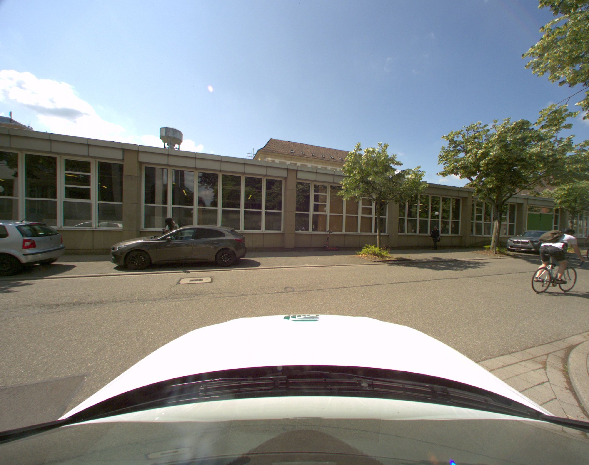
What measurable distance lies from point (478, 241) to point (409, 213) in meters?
6.39

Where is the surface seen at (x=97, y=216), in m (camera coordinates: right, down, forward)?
(-9.11, -0.66, 9.99)

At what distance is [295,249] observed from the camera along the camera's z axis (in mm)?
13201

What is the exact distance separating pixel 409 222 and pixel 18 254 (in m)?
20.9

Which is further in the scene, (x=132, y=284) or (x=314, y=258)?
(x=314, y=258)

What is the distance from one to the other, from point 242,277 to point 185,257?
241cm

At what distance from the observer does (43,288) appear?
5.13 metres

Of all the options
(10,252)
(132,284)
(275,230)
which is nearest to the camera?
(132,284)

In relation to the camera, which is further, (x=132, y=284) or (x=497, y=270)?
(x=497, y=270)

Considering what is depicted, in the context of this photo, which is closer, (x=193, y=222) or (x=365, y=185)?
(x=365, y=185)

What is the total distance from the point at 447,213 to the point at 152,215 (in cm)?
2255

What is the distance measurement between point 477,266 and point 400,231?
313 inches

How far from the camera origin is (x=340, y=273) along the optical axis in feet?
24.8

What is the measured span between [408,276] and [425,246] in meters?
11.3

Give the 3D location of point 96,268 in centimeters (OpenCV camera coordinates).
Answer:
(-656, 119, 717)

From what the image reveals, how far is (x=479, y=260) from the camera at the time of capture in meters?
12.0

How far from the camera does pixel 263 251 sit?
1250cm

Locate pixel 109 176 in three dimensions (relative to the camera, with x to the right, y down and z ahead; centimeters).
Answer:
(-942, -268, 1100)

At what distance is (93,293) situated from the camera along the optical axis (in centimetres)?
480

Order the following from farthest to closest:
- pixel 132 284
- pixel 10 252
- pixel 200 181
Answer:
pixel 200 181, pixel 10 252, pixel 132 284

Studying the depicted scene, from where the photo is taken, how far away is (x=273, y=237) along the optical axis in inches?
500

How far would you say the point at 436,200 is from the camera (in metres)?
19.1

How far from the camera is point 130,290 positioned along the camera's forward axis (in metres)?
5.08
